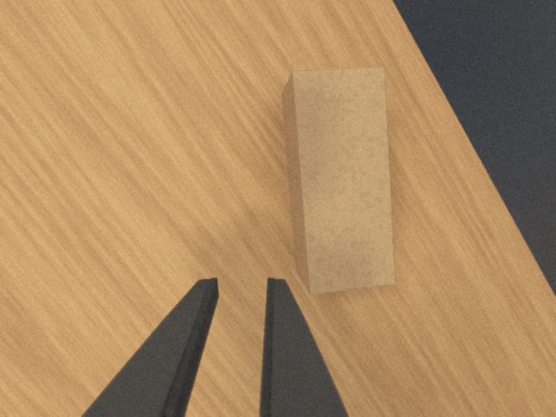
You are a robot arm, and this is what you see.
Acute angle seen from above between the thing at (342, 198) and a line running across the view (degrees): 85
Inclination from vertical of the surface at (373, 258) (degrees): 90
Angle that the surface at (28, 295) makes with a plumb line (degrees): 90
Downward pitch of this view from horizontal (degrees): 81
